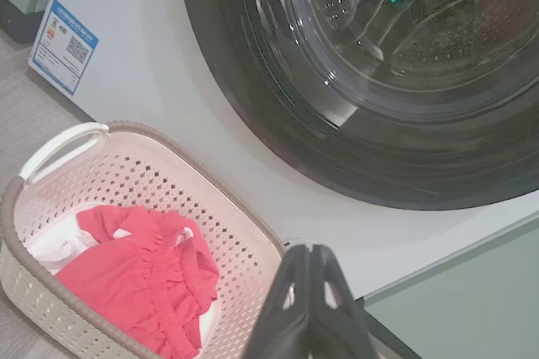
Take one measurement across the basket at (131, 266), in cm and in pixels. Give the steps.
Physical size ≈ 26.1 cm
Opposite edges: (70, 350), (204, 169)
Size in pixels = √((204 - 70)² + (350 - 169)²) = 225 px
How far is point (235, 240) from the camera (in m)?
0.568
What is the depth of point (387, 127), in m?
0.472
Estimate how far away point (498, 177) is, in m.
0.452
